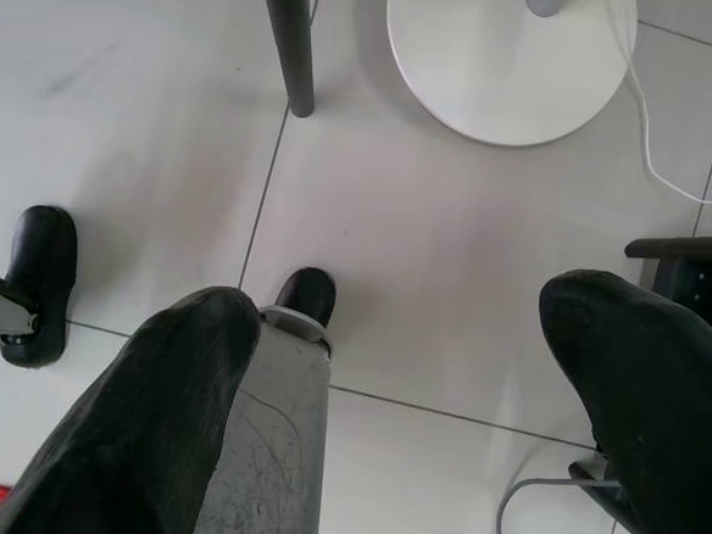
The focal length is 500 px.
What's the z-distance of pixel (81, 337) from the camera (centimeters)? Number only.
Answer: 62.4
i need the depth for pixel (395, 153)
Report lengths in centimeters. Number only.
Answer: 64.5
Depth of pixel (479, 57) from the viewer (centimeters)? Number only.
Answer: 62.5
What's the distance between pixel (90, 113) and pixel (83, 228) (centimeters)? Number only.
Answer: 14.2
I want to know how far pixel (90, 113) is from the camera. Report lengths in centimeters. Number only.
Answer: 60.9
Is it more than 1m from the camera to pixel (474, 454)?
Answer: No
